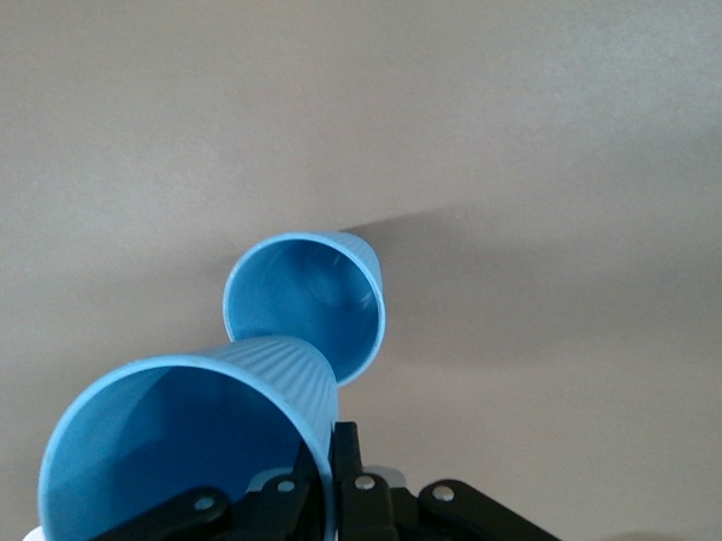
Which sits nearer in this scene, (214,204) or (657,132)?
(657,132)

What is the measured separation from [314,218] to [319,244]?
2.3 cm

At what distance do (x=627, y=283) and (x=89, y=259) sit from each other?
0.39 metres

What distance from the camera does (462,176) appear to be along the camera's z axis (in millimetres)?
302

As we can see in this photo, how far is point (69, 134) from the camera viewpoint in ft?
1.09

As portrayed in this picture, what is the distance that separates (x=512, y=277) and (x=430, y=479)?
0.561ft

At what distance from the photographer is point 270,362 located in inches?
6.03

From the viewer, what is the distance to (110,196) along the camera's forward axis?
340 millimetres

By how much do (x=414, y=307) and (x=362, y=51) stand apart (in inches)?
6.74

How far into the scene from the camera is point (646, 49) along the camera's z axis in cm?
27.0

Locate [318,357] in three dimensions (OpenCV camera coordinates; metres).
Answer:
(-0.020, 0.041, 0.217)

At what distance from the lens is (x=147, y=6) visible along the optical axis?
1.001 ft

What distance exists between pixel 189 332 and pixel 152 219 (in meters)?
0.09

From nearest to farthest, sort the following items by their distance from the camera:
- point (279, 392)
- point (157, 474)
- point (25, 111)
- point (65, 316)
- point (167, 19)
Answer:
point (279, 392) < point (157, 474) < point (167, 19) < point (25, 111) < point (65, 316)

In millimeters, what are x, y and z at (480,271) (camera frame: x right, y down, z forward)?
(81, 1, 315)

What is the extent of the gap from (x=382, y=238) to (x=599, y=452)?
0.22m

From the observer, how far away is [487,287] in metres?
0.32

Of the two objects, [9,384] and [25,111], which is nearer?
[25,111]

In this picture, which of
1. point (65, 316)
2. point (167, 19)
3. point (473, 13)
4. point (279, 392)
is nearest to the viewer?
point (279, 392)

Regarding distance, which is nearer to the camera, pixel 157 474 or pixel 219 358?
pixel 219 358

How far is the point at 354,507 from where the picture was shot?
0.10 metres

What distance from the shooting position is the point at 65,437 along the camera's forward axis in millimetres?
137

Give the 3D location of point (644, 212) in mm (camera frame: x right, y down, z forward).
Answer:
(179, -37, 291)
